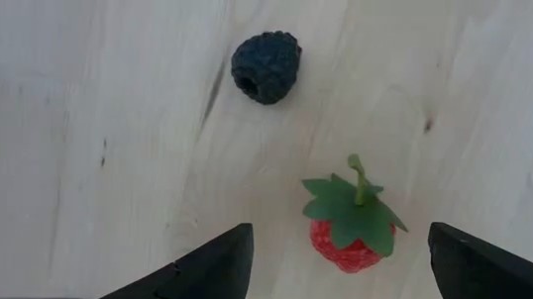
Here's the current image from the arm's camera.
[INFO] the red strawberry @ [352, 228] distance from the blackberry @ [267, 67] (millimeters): 65
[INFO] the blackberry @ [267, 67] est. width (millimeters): 29
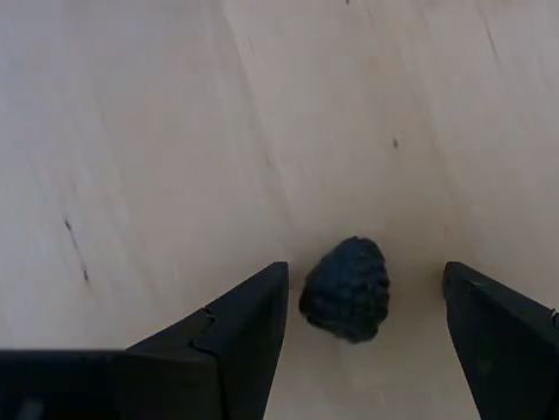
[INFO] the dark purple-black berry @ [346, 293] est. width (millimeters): 24
